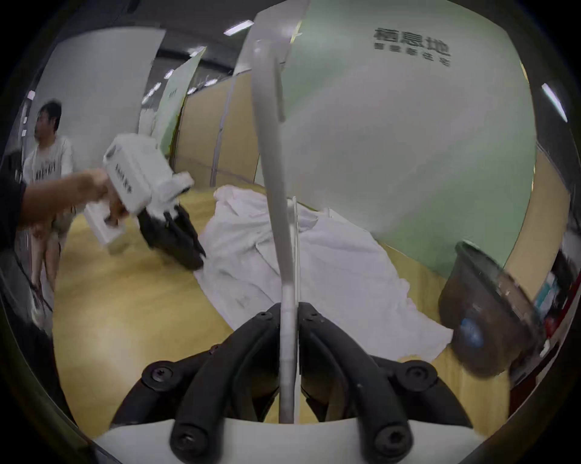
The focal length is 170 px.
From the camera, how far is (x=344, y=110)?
0.499m

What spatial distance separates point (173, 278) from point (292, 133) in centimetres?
66.4

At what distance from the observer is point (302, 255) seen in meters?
0.351

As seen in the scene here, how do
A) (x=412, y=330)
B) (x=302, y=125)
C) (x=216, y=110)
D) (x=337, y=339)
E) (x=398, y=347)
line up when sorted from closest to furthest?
(x=337, y=339), (x=398, y=347), (x=412, y=330), (x=302, y=125), (x=216, y=110)

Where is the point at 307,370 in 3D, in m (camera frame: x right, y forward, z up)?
(0.009, 0.073, -0.074)

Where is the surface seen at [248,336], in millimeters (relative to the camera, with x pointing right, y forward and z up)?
(-20, 70, -49)

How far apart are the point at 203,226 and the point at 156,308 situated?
228 millimetres

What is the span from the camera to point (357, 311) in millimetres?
253

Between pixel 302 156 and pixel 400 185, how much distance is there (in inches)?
15.13

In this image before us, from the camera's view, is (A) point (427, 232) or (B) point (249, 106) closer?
(A) point (427, 232)

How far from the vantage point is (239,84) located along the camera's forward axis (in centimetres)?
73.5

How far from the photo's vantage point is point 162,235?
0.191 m

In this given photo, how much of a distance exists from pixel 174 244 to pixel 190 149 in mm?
1368

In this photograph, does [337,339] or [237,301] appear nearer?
[337,339]

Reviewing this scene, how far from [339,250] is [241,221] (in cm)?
24.5

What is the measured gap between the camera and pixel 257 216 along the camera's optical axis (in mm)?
410

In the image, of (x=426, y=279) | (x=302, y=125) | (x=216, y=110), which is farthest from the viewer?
(x=216, y=110)

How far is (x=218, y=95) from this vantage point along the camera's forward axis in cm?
85.0

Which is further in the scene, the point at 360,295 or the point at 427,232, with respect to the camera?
the point at 427,232

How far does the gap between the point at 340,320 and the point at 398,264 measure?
0.324 metres

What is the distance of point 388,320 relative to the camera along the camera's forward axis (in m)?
0.244

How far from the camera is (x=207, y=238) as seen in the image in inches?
12.43

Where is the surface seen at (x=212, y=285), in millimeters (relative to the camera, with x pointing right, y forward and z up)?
(-114, 228, -77)
